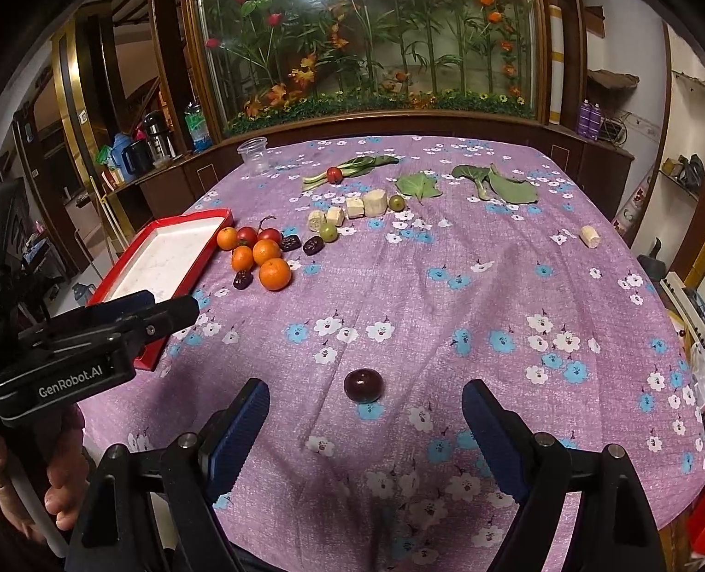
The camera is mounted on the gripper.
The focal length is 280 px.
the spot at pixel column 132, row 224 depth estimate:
172 cm.
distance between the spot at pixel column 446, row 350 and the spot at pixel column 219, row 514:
22 cm.
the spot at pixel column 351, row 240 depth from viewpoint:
36 cm.
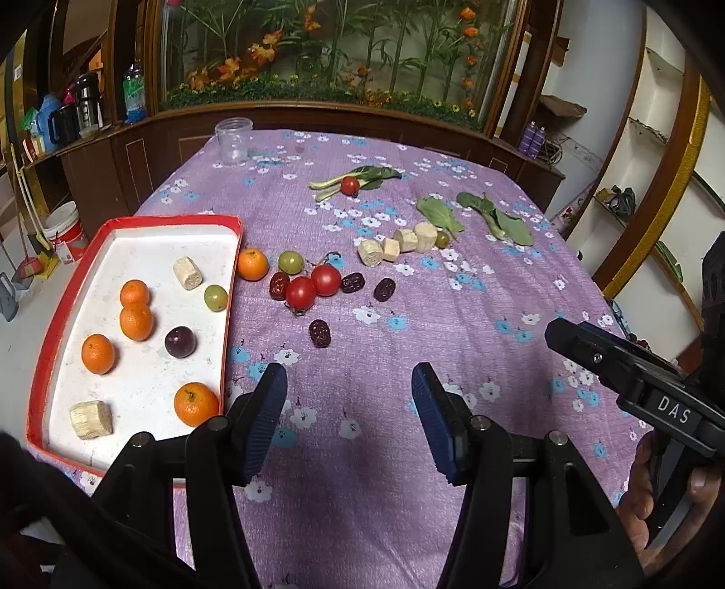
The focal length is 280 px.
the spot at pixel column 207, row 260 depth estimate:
30 cm.
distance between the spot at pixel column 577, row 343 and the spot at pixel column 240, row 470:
16 cm.
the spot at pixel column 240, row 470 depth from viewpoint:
6 cm.
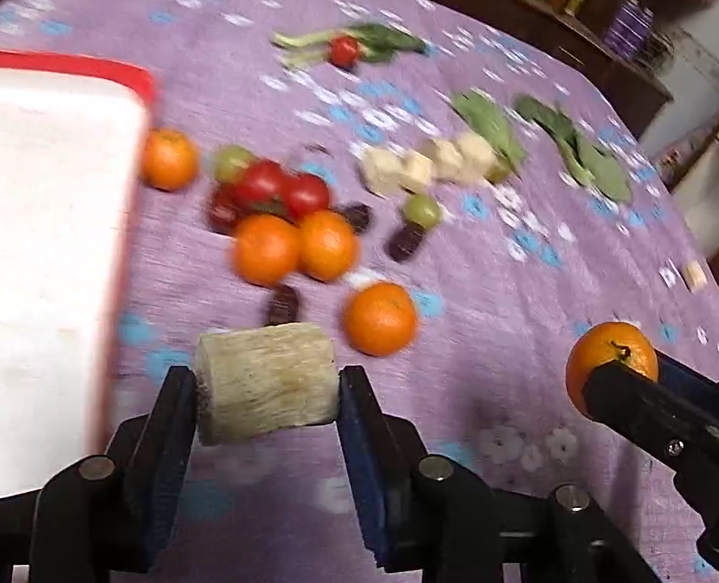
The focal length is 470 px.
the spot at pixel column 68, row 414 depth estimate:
16 cm.
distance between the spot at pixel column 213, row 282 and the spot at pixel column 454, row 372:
14 cm.
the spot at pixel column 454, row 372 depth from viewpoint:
25 cm.
